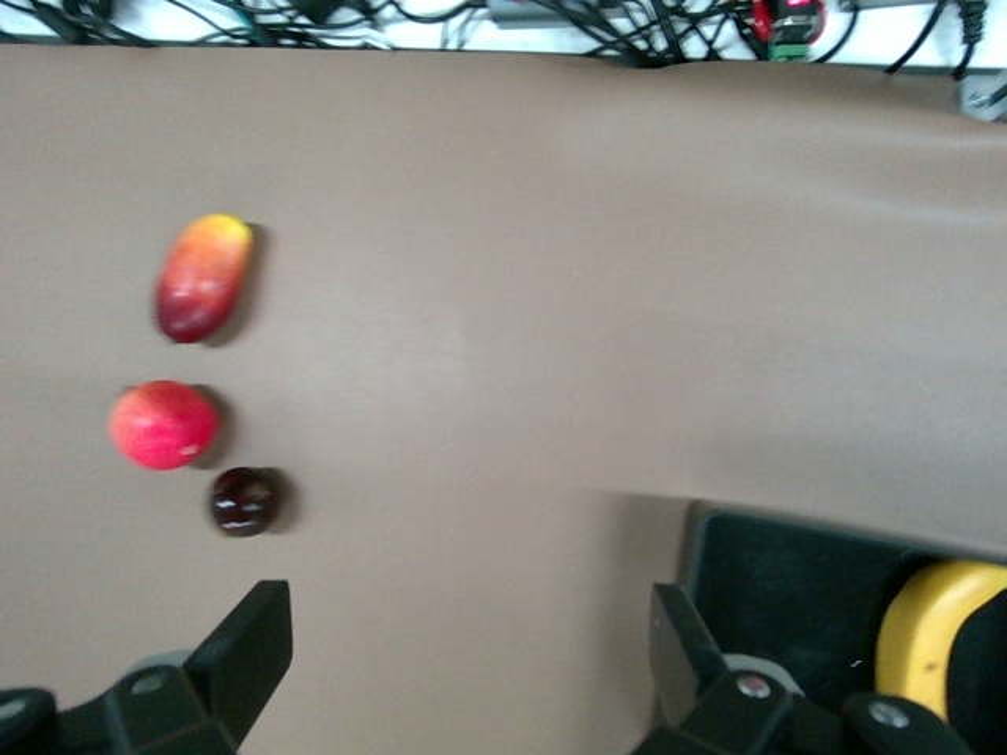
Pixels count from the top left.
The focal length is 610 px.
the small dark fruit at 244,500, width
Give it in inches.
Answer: around 2.2 in
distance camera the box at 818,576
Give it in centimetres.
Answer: around 49.1 cm
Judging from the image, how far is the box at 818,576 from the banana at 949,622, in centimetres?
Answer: around 8.9 cm
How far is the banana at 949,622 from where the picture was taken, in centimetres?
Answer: around 44.9 cm
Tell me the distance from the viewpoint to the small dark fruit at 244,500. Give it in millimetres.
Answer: around 509 mm
